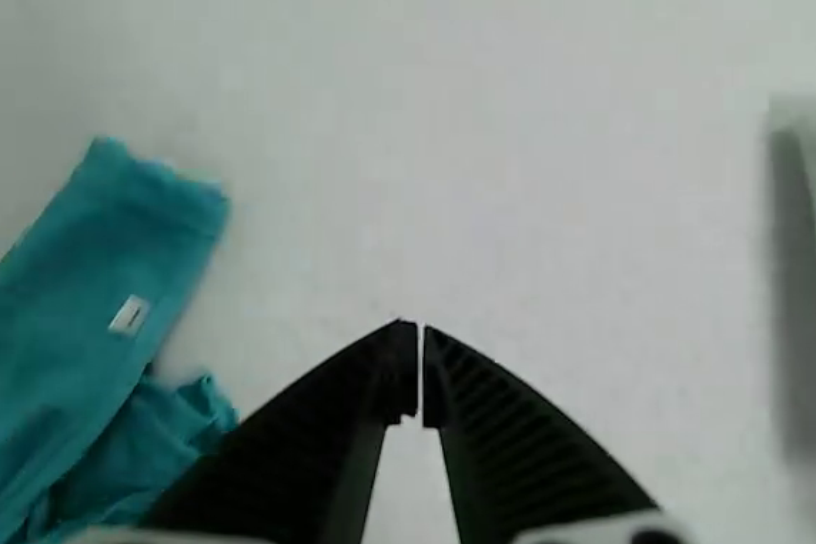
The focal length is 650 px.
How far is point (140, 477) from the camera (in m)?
0.247
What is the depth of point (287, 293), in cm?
25.8
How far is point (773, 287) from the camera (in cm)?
23.6
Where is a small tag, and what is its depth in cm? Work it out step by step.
Location: (130, 316)
Opposite edges: (120, 333), (140, 299)
Size in pixels = sqrt((140 - 120)^2 + (333 - 299)^2) = 39 px
Physical size ≈ 1.5 cm
Distance from the camera = focal length * physical size / size in pixels = 650 * 1.5 / 39 = 25.0 cm
